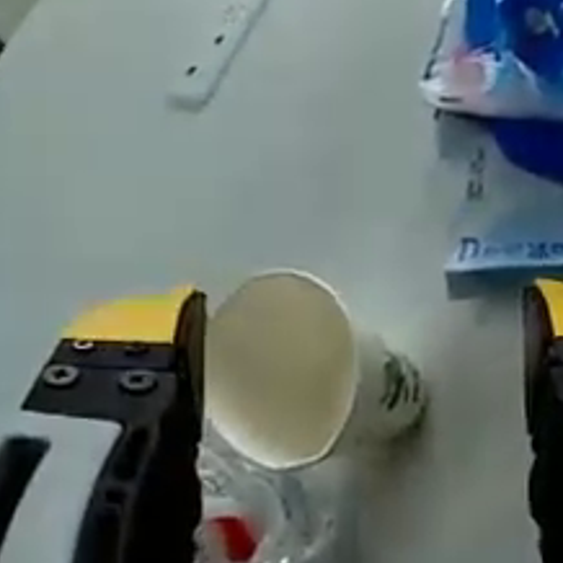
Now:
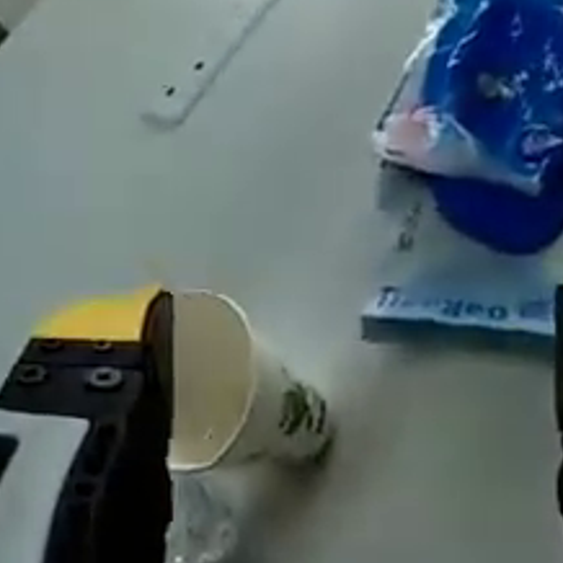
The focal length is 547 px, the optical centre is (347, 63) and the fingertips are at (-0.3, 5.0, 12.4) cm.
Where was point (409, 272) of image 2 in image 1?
[485, 220]
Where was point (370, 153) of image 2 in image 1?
[422, 104]
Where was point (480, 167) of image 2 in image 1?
[543, 103]
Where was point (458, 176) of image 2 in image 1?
[519, 116]
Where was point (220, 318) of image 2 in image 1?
[301, 296]
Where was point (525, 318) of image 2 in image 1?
out of view
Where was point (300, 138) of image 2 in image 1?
[342, 99]
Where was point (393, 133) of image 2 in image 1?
[447, 79]
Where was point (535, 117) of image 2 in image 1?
out of view
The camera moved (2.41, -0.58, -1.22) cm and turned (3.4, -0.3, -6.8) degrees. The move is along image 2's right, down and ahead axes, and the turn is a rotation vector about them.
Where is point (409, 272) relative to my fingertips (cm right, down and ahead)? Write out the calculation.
In image 1: (485, 220)
Lens distortion: noticeable, but triangulation still works here
With the camera's turn undone = (485, 220) rotated by (-3.4, 0.3, 6.8) degrees = (469, 272)
Disparity in x = 469 - 409 = 60 px
Pixels from centre = 469 - 347 = 122 px
Depth = (focal length × move right - pixels from centre × move ahead) / disparity = (547 × 2.41 - 122 × (-1.22)) / 60 = (1318.27 - (-148.84)) / 60 = 1467.11 / 60 = 24.5 cm
Right of the camera ≈ 2.9 cm
Down from the camera ≈ 9.9 cm
Offset = (right, down, depth) - fingertips = (2.9, 9.9, 24.5) - (-0.3, 5.0, 12.4) = (3.2, 4.9, 12.1) cm
Would the fingertips close on that exact spot? no
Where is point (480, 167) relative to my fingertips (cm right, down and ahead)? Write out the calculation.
In image 1: (543, 103)
Lens distortion: small
With the camera's turn undone = (543, 103) rotated by (-3.4, 0.3, 6.8) degrees = (540, 159)
Disparity in x = 540 - 480 = 60 px
Pixels from centre = 540 - 347 = 193 px
Depth = (focal length × move right - pixels from centre × move ahead) / disparity = (547 × 2.41 - 193 × (-1.22)) / 60 = (1318.27 - (-235.46)) / 60 = 1553.73 / 60 = 25.9 cm
Right of the camera ≈ 6.6 cm
Down from the camera ≈ 5.1 cm
Offset = (right, down, depth) - fingertips = (6.6, 5.1, 25.9) - (-0.3, 5.0, 12.4) = (6.9, 0.1, 13.5) cm
Would the fingertips close on that exact spot? no
